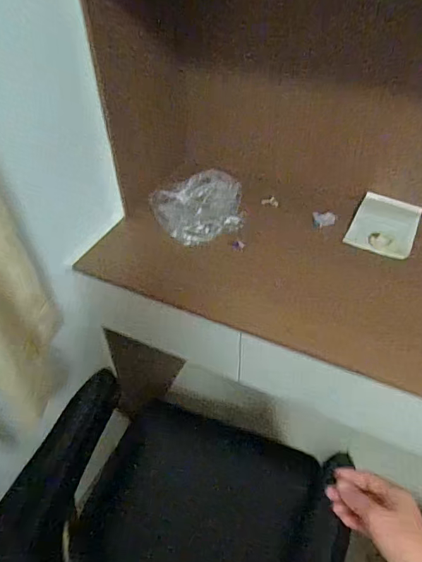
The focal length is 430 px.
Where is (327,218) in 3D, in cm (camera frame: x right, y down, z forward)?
(26.4, -14.1, 98.4)

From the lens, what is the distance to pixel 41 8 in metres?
0.727

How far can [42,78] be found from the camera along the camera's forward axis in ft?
2.525

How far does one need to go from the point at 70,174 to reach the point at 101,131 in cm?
11.2

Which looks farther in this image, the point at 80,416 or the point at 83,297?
the point at 83,297

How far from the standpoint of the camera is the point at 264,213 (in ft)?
3.315

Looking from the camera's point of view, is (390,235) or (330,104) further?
(330,104)

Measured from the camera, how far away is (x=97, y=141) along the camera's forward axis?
905 mm

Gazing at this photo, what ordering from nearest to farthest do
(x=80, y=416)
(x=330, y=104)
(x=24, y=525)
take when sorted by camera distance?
(x=24, y=525), (x=80, y=416), (x=330, y=104)

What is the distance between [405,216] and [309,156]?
0.280m

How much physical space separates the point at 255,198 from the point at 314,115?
248 mm

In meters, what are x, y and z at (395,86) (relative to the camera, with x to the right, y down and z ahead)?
(0.405, -0.428, 0.954)

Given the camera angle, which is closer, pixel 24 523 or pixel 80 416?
pixel 24 523

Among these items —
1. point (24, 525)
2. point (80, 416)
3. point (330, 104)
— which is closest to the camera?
point (24, 525)

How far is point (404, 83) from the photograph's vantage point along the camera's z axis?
94.0 centimetres

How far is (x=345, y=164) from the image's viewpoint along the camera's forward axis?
106.8 centimetres

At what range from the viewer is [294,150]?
1.092m

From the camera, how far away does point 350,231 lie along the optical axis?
0.951m

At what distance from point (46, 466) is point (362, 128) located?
3.211ft

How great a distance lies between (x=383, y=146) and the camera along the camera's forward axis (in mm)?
1021

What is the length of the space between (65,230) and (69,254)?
0.052 meters

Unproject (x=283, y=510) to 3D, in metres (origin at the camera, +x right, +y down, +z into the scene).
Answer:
(0.148, 0.466, 0.881)

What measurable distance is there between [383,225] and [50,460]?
81.2 cm
